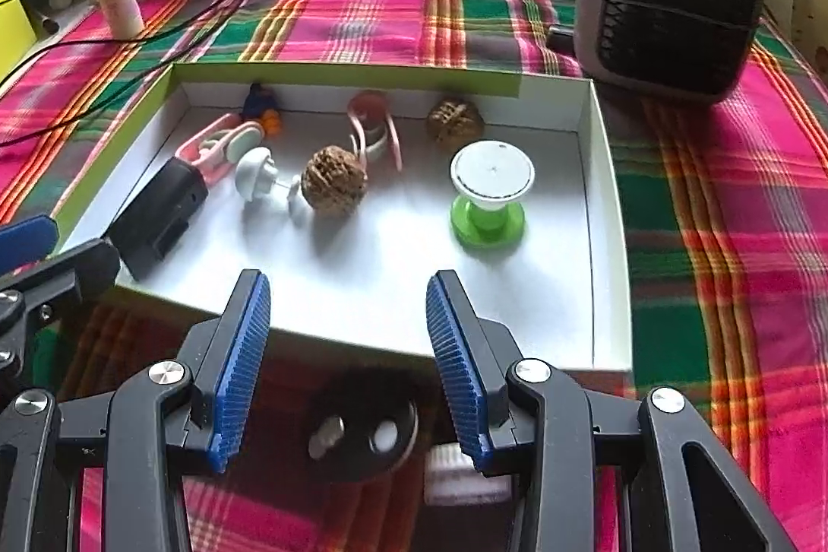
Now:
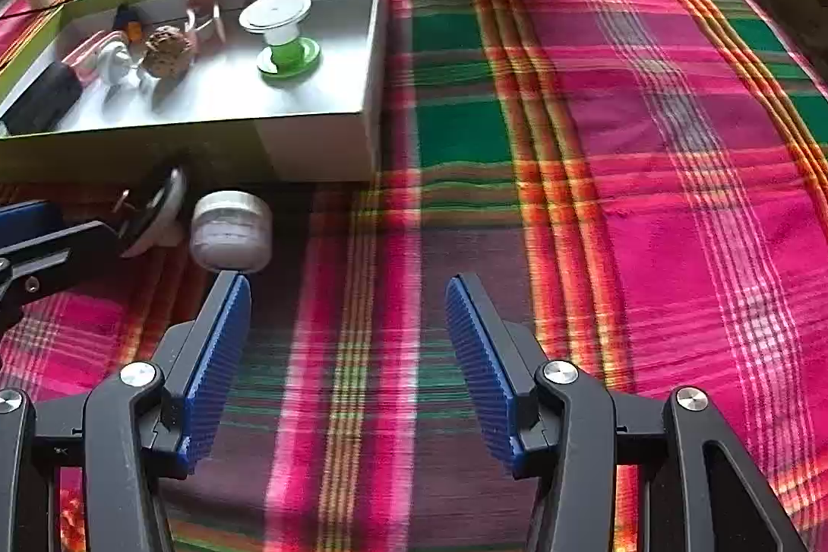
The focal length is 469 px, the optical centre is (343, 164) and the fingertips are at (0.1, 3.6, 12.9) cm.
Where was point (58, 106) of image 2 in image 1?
[178, 218]
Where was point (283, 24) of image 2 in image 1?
[511, 198]
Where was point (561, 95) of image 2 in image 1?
[747, 301]
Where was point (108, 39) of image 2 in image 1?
[241, 132]
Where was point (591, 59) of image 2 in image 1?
[768, 255]
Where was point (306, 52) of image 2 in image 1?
[512, 218]
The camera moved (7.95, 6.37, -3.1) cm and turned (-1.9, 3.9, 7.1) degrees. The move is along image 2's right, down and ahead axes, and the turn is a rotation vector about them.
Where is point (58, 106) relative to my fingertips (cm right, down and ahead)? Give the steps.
In image 1: (178, 218)
Lens distortion: too large to triangulate
Depth ≈ 23.6 cm
Right of the camera ≈ -16.7 cm
Down from the camera ≈ -3.4 cm
From the fingertips = (right, down, depth) - fingertips = (-16.7, -3.4, 23.6) - (0.1, 3.6, 12.9) = (-16.8, -7.0, 10.7) cm
Between the fingers? no
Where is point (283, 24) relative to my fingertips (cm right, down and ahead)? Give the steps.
In image 1: (511, 198)
Lens distortion: small
Without the rotation = (511, 198) rotated by (1.9, -3.9, -7.1) degrees = (478, 163)
Parallax in x = 478 - 283 = 195 px
Pixels from centre = 478 - 343 = 135 px
Depth = (focal length * move right - pixels from centre * move ahead) / parallax = (469 * 7.95 - 135 * (-3.1)) / 195 = (3728.55 - (-418.5)) / 195 = 4147.05 / 195 = 21.3 cm
Right of the camera ≈ -2.8 cm
Down from the camera ≈ -6.6 cm
From the fingertips = (right, down, depth) - fingertips = (-2.8, -6.6, 21.3) - (0.1, 3.6, 12.9) = (-2.9, -10.2, 8.4) cm
Between the fingers? no
